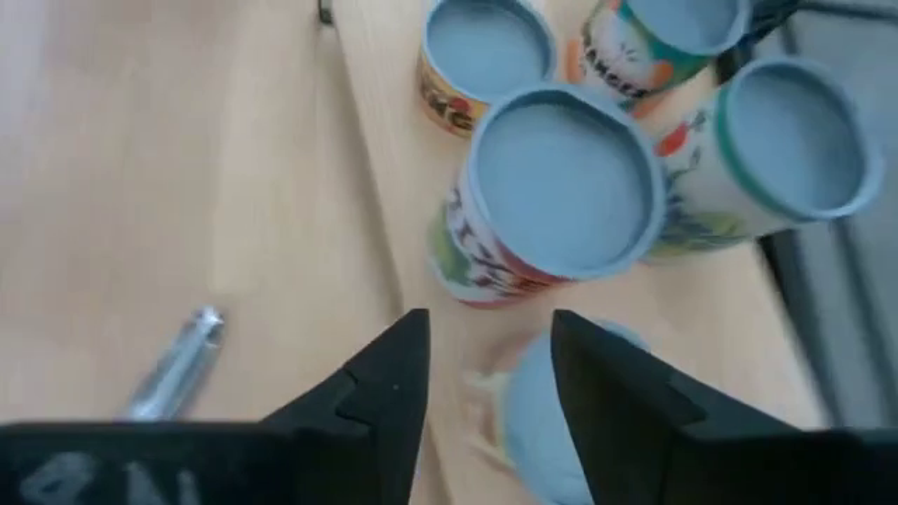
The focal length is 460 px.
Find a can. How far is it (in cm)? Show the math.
Location: (487, 46)
Edges: (417, 68), (554, 68)
Size in the image = 554 - 417 = 137 px
True size ≈ 6.3 cm
Distance = focal length * true size / size in the image = 460 * 6.3 / 137 = 21.2 cm
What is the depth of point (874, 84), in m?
1.375
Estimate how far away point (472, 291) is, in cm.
18.6
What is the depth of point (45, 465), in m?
0.033
